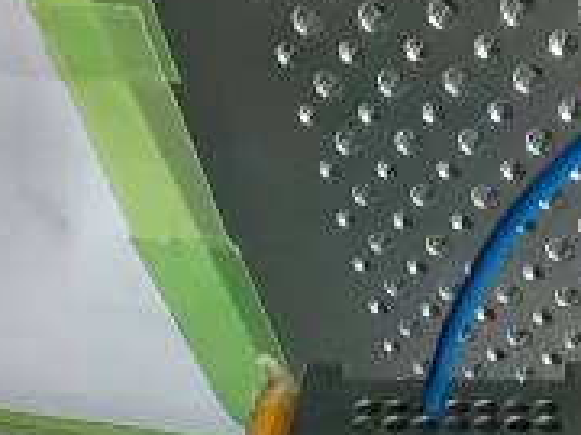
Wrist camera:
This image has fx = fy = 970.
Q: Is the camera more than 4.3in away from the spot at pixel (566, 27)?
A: Yes.
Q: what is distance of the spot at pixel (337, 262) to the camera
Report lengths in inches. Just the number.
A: 13
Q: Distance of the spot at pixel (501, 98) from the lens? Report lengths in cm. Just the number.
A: 26
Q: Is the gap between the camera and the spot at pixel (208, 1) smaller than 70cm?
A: Yes.
